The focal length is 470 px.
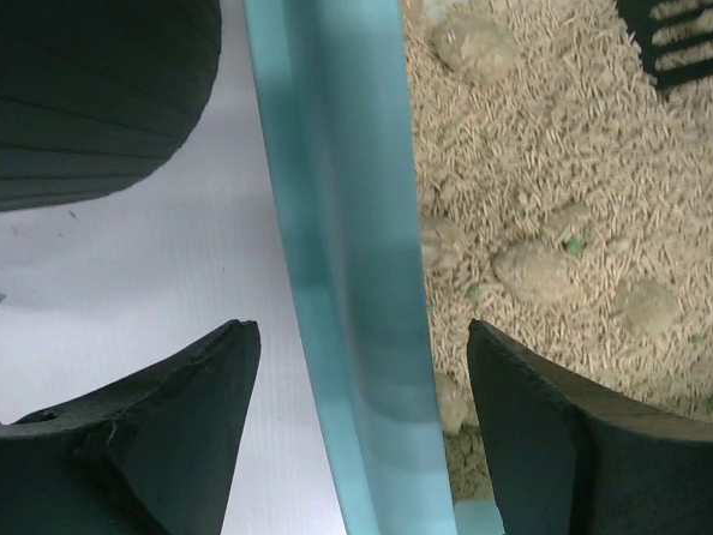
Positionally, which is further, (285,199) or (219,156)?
(219,156)

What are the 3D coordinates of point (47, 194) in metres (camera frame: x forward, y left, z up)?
(0.186, 0.123, 0.029)

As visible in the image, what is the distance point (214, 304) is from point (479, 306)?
143 millimetres

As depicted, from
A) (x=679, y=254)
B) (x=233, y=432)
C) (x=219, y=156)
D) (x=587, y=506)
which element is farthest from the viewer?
(x=219, y=156)

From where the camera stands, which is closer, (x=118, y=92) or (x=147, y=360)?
(x=118, y=92)

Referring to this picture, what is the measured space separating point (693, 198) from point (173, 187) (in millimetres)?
258

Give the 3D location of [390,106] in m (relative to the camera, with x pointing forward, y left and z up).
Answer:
(0.102, -0.007, 0.035)

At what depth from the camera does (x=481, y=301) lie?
0.721 ft

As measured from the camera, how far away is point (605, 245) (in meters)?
0.215

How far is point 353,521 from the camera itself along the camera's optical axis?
17.3 centimetres

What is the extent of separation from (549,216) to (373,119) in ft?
0.489

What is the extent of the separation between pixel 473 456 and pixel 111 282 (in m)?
0.212

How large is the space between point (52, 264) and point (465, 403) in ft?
0.771

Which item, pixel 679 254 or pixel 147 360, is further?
pixel 147 360

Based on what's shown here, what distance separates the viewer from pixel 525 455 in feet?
0.305

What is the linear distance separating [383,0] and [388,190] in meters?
0.039

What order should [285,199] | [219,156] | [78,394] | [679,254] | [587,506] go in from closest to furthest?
[587,506]
[285,199]
[679,254]
[219,156]
[78,394]

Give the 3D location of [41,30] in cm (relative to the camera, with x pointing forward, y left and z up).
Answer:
(11.6, 7.8, 5.8)

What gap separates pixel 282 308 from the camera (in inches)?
10.28

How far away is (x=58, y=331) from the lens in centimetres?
26.8

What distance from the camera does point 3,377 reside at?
273mm

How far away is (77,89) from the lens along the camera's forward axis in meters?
0.141

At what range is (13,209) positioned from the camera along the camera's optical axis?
0.189 meters
